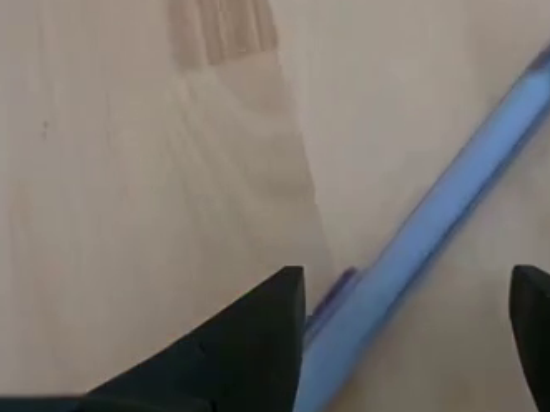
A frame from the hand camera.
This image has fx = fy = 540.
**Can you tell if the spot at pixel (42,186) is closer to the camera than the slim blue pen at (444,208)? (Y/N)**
N

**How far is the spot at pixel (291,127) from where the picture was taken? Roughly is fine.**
The camera is 13 cm from the spot at pixel (291,127).

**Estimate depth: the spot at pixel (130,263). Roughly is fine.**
Looks like 13 cm.

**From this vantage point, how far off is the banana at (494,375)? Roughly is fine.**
I can't find the banana in this picture.

